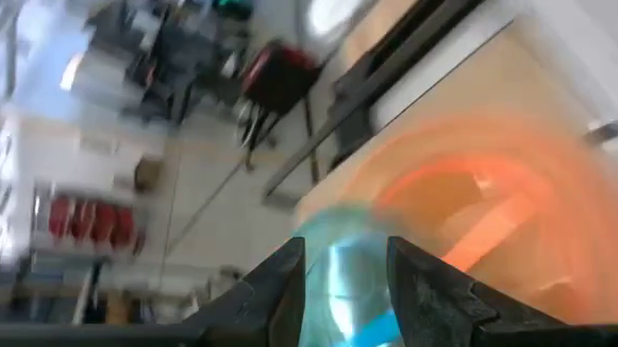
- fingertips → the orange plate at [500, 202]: 7.3 centimeters
